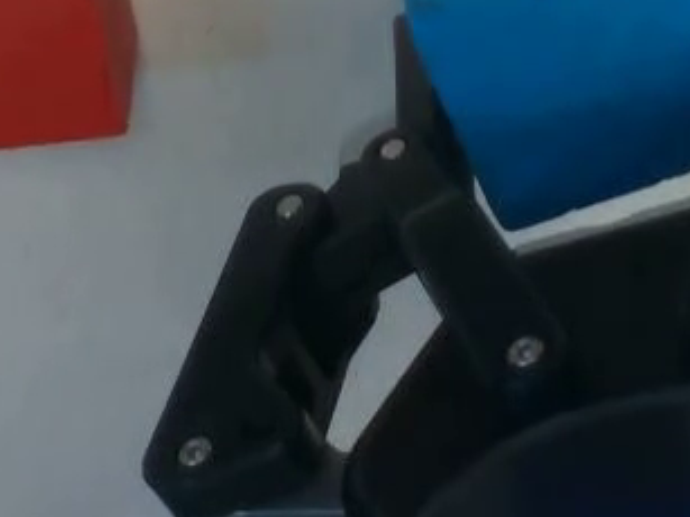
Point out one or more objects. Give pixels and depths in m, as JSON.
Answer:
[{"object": "red cube", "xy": [7, 12], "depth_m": 0.318}]

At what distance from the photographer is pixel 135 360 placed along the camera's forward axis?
1.498ft

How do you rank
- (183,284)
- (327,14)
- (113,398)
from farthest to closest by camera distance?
(113,398) → (183,284) → (327,14)

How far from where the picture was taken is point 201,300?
441 millimetres

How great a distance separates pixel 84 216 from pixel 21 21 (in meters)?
0.106

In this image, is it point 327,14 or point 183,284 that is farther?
point 183,284

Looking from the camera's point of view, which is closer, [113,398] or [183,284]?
[183,284]

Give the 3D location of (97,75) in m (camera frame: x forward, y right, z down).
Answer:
(0.330, -0.059, -0.044)

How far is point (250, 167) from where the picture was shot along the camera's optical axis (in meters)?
0.409

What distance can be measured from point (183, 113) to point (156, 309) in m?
0.075

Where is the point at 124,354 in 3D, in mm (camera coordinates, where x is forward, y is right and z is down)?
(454, -72, 31)

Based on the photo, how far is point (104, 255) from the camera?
427 millimetres

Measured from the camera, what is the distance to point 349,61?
38.8 centimetres

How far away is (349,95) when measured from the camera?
395mm

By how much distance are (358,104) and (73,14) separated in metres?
0.103

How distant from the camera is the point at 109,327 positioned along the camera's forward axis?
0.446 metres

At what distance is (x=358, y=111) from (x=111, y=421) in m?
0.149

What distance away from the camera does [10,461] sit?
19.02 inches
